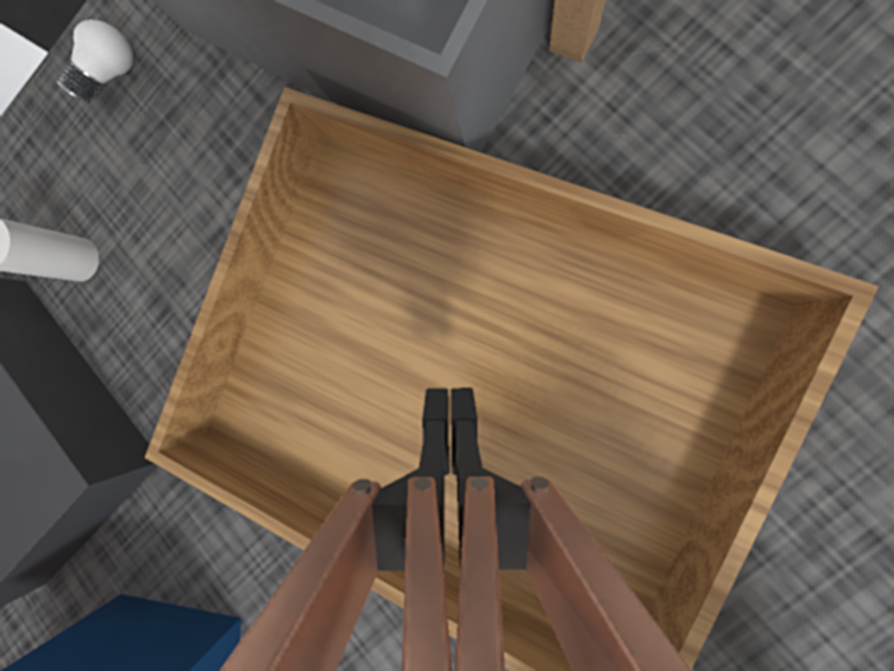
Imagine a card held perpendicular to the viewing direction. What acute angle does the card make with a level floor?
11°
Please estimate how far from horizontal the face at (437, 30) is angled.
0°
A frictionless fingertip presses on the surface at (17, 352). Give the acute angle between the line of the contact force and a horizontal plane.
0°
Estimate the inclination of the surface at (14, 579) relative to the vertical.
1°
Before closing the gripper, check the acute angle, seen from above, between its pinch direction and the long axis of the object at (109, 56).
46°
